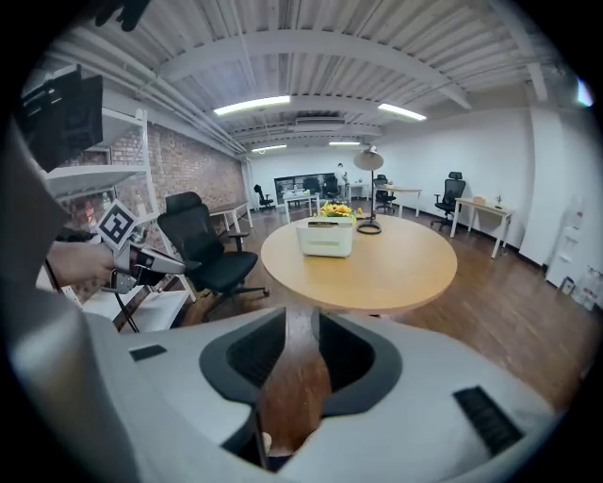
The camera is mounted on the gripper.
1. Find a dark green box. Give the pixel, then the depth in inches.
not visible
2. The box located at (326, 236) — depth? Report lengths in inches.
19.6 in
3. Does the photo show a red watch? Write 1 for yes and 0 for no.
0
